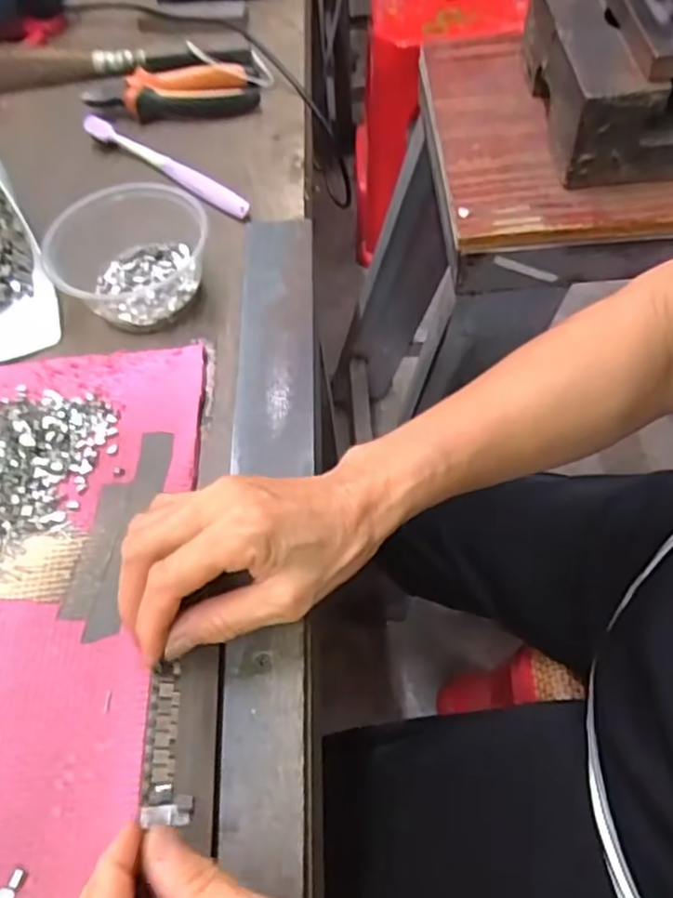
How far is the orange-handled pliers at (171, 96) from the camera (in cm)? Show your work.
Edges: (84, 98), (259, 89)
Physical size parallel to the image plane ≈ 15.3 cm
Size in the image = √((259 − 84)² + (98 − 89)²) = 175 px
Focal length ≈ 660 px
Distance = focal length × physical size ÷ size in the image = 660 × 15.3 ÷ 175 = 57.7 cm
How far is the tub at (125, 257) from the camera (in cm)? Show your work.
Edges: (41, 256), (203, 256)
Physical size parallel to the image plane ≈ 11.0 cm
Size in the image = 203 − 41 = 162 px
Distance = focal length × physical size ÷ size in the image = 660 × 11.0 ÷ 162 = 44.8 cm
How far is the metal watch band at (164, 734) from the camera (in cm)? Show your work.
Edges: (176, 663), (165, 826)
Physical size parallel to the image plane ≈ 7.3 cm
Size in the image = √((176 − 165)² + (826 − 663)²) = 163 px
Distance = focal length × physical size ÷ size in the image = 660 × 7.3 ÷ 163 = 29.6 cm
